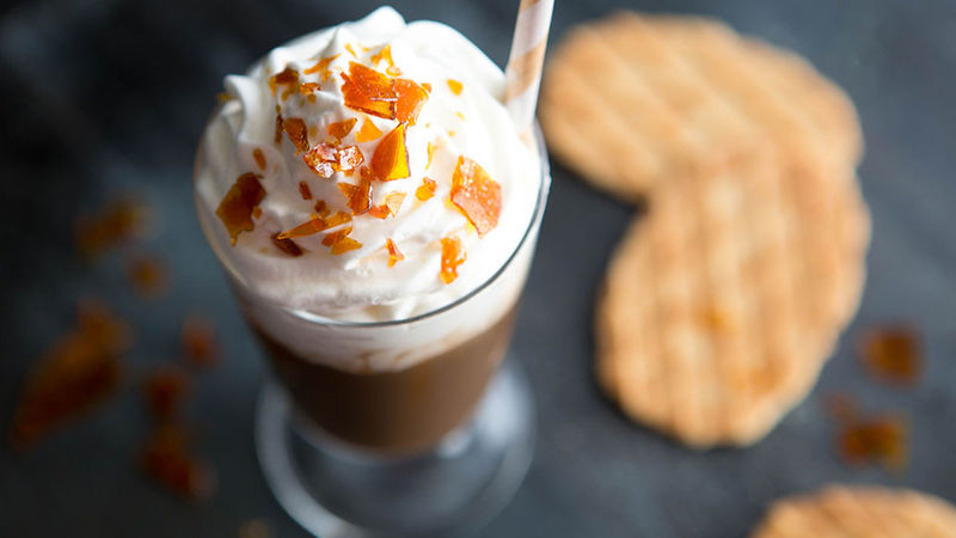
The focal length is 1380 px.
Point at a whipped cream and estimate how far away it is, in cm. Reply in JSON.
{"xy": [412, 220], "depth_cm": 26.4}
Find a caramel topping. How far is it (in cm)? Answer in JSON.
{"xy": [476, 195], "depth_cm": 26.7}
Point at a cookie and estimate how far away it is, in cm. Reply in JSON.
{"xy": [682, 103], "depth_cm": 41.6}
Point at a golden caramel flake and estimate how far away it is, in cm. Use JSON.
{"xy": [72, 376], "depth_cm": 38.7}
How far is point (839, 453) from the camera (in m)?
0.38
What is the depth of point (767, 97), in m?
0.41
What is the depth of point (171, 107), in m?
0.41
